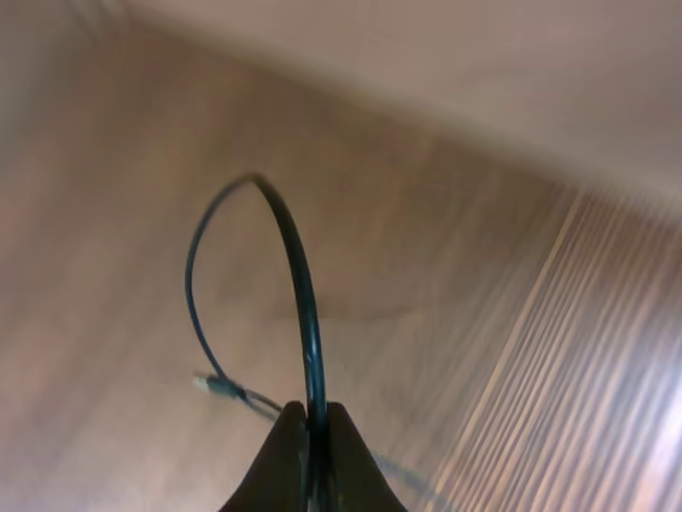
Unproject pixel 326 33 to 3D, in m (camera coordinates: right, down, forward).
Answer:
(-0.012, -0.176, 0.363)

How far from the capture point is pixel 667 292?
33.0 centimetres

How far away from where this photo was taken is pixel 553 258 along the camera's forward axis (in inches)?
13.68

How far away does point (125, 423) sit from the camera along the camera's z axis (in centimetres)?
36.2

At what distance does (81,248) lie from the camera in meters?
0.41

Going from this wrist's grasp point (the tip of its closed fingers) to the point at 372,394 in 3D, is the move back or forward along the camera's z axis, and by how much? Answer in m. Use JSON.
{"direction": "forward", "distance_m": 0.246}

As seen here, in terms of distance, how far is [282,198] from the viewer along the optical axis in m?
0.39

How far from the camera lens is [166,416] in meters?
0.36

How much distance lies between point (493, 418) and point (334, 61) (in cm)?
30.7

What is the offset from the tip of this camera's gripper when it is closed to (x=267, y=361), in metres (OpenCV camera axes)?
(-0.052, 0.048, 0.263)

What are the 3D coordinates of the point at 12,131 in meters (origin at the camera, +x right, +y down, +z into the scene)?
(-0.341, -0.129, 0.455)

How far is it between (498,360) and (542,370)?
3.0 cm

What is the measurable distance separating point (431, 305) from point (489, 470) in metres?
0.12

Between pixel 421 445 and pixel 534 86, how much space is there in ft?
0.84

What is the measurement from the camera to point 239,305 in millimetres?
373

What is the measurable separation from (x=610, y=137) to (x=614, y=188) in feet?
0.18

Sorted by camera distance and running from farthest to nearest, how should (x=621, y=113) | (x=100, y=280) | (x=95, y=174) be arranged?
(x=95, y=174)
(x=100, y=280)
(x=621, y=113)

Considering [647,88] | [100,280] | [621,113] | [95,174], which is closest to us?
[647,88]

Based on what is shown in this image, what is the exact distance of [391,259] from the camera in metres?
0.36

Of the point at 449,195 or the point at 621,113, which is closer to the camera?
the point at 621,113

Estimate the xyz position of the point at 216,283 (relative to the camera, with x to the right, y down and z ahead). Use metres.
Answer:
(-0.104, 0.023, 0.380)

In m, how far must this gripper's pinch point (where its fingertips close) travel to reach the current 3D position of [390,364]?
0.26

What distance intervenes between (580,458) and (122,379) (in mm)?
346

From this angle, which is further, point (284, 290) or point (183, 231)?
point (183, 231)

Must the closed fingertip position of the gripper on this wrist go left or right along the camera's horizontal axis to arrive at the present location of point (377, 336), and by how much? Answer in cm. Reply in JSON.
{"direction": "right", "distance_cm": 3.2}

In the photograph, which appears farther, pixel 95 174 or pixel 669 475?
pixel 95 174

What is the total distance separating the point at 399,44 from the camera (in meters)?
0.33
